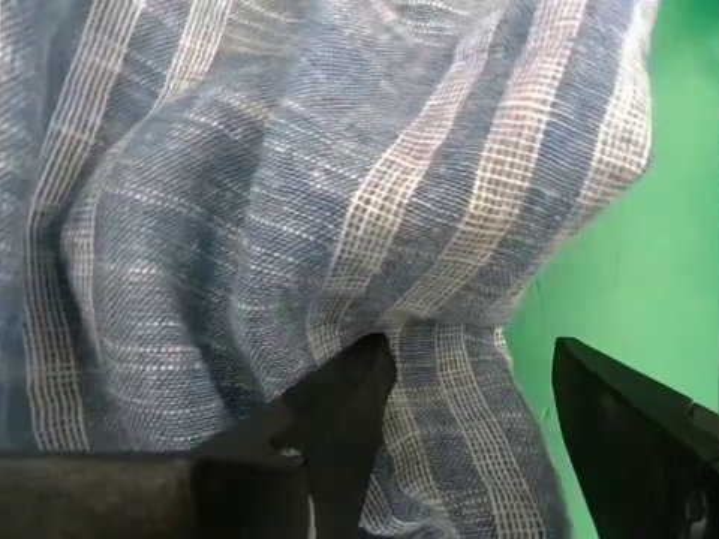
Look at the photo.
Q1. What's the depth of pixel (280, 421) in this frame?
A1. About 6.8 cm.

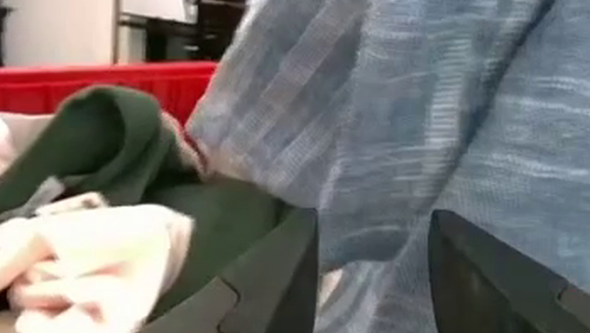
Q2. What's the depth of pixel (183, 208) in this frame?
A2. About 43.2 cm.

